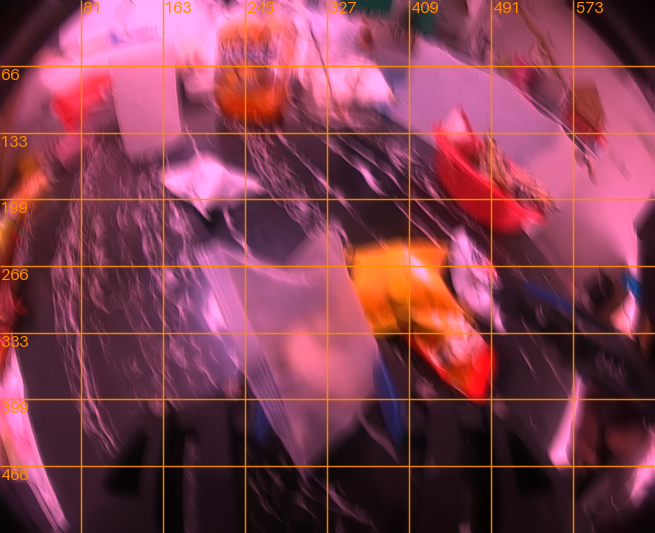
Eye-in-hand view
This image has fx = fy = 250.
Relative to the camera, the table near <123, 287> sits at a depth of 13.3 centimetres.
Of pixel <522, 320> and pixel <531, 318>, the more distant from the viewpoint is pixel <522, 320>.
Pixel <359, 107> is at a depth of 37.7 centimetres.
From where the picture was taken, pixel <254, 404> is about 7.3 centimetres away.
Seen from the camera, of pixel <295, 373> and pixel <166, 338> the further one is pixel <166, 338>.
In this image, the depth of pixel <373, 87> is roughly 36.1 centimetres.
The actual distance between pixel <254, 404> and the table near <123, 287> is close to 13.6 centimetres.
